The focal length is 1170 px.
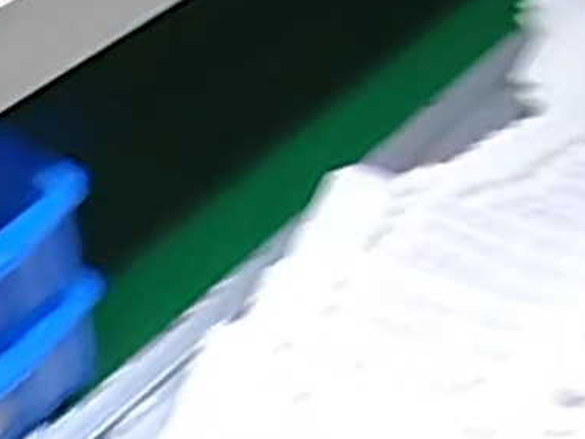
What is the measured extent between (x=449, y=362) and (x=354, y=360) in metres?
0.04

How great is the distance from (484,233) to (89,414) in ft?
0.64

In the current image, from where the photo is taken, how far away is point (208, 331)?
53.3 cm

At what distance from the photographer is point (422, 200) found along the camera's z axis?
557mm

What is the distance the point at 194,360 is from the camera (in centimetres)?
52.4

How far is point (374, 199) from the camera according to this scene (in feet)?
1.84

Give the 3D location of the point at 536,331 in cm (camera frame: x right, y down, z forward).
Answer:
(10.6, 4.9, 50.7)

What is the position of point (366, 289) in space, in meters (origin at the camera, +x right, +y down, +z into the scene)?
(0.033, 0.031, 0.522)

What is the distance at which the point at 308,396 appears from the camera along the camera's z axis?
19.45 inches

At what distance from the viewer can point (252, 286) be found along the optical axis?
54.6 cm

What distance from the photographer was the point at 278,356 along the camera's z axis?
509mm

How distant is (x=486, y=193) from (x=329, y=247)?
8.5 centimetres

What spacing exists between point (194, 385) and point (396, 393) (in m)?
0.09

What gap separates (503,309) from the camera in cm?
51.4

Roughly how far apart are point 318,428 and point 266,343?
50 millimetres

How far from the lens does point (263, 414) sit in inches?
19.25

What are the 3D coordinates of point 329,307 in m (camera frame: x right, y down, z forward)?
(0.016, 0.039, 0.516)
